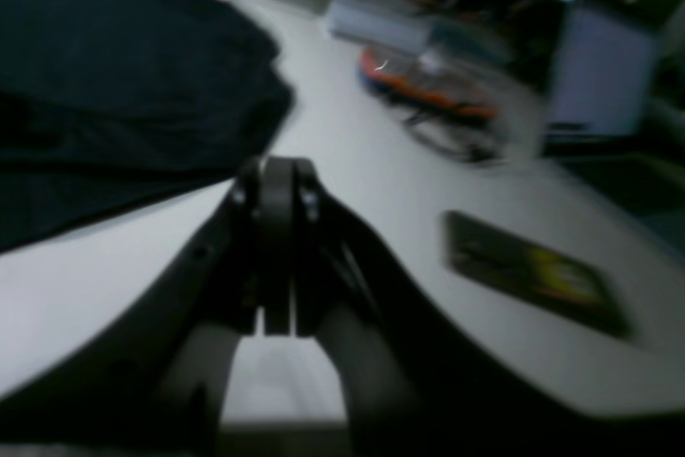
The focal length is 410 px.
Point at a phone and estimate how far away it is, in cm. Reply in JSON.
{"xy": [532, 269], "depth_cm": 34.9}
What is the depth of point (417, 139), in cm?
50.2
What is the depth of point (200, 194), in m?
0.309
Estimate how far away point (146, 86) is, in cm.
39.6
